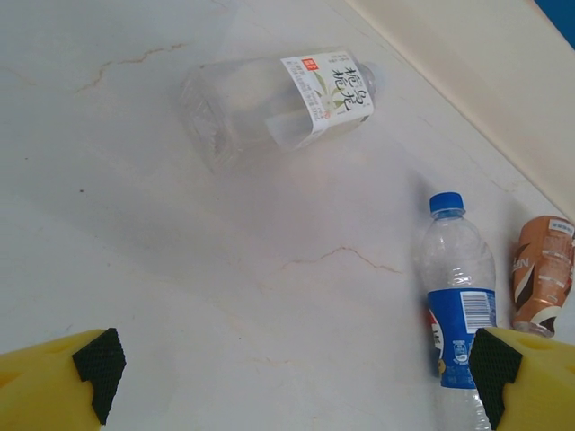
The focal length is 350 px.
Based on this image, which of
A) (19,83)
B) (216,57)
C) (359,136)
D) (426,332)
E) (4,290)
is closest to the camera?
(4,290)

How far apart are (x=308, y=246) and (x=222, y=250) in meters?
0.072

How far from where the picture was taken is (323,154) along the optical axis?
1.050 ft

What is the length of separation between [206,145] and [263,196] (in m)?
0.057

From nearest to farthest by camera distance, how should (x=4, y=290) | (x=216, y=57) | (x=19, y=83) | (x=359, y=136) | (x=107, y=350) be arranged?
(x=107, y=350), (x=4, y=290), (x=19, y=83), (x=216, y=57), (x=359, y=136)

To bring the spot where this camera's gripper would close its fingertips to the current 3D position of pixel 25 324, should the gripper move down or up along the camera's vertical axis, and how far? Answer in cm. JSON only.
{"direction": "down", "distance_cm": 2.0}

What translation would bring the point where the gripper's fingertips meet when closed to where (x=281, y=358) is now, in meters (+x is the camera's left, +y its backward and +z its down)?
(0.006, -0.145, 0.062)

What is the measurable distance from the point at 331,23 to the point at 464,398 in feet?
1.264

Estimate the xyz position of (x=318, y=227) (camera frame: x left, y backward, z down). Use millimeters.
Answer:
(-25, -291, 10)

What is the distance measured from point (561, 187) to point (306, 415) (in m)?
0.562

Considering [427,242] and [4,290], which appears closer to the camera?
[4,290]

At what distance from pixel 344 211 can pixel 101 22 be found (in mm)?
234

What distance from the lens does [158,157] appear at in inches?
9.35

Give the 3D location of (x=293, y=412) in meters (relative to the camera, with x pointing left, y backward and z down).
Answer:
(-0.003, -0.231, 0.130)

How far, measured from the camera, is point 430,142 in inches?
16.58

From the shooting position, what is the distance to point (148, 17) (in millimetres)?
269

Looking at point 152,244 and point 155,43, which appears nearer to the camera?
point 152,244

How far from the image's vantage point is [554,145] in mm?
506

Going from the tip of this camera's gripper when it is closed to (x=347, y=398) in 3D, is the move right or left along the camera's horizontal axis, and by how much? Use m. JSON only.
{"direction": "right", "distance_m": 0.041}

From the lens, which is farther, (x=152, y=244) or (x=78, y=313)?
(x=152, y=244)

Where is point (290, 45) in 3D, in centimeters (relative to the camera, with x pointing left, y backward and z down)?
(-0.3, -34.5, -16.6)

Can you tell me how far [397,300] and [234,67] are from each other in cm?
23.2

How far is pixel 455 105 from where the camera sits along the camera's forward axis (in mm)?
503

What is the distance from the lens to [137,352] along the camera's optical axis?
0.641ft

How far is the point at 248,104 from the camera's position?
0.236 m

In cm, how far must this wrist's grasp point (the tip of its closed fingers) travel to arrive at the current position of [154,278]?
14.5

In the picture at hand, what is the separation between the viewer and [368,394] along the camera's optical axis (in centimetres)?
26.5
